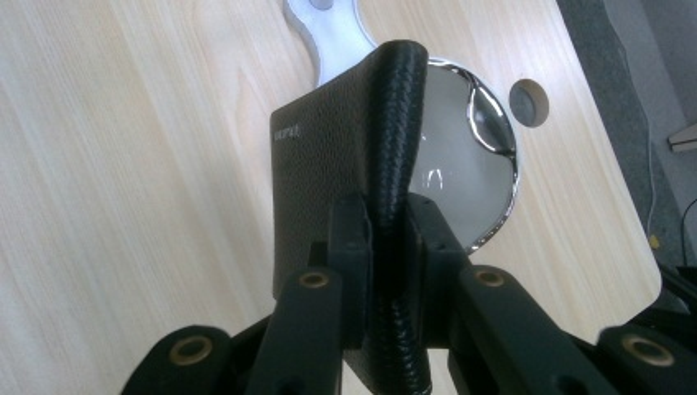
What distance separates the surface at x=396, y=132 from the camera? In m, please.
0.091 m, roughly.
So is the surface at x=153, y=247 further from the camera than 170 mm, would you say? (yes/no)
yes
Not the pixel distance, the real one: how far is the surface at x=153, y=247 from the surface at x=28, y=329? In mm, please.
It's about 87 mm.
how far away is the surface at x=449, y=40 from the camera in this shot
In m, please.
The surface at x=449, y=40 sits about 0.338 m away.
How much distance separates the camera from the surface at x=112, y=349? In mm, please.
That's 240 mm.
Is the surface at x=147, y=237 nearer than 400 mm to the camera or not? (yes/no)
yes
